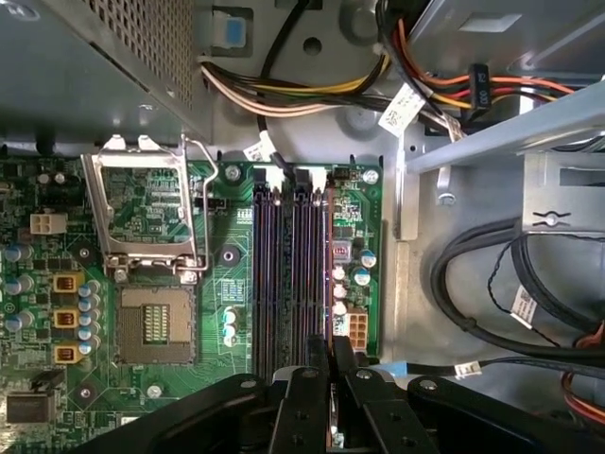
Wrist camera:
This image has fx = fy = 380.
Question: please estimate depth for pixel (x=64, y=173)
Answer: Depth: 185 mm.

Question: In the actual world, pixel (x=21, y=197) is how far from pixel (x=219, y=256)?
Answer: About 106 mm.

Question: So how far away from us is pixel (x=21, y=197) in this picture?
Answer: Somewhere near 190 mm.

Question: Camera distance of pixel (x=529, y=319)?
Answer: 207 mm, roughly.

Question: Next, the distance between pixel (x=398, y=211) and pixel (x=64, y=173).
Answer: My estimate is 174 mm.

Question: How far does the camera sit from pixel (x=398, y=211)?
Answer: I'd estimate 205 mm.

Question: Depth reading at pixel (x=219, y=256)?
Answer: I'd say 196 mm.

